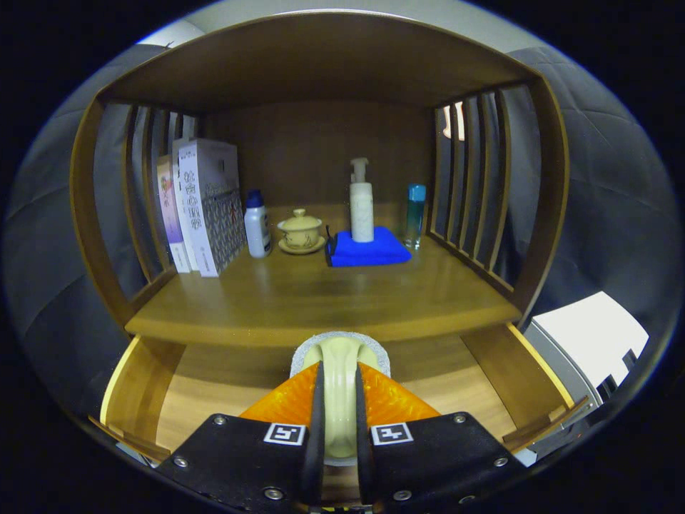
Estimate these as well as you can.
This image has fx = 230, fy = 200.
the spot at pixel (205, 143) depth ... 28.5 cm
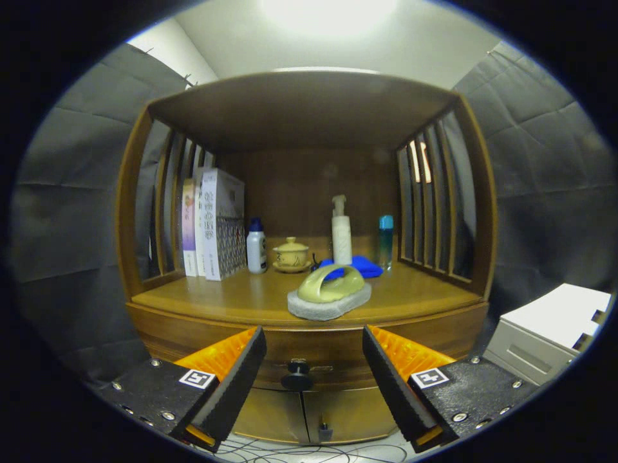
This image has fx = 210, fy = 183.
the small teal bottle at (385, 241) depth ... 49.3 cm
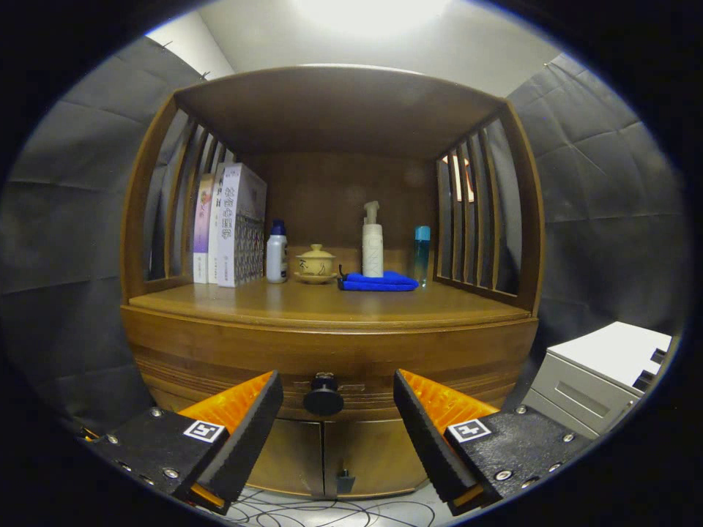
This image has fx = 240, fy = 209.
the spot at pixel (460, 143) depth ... 43.3 cm
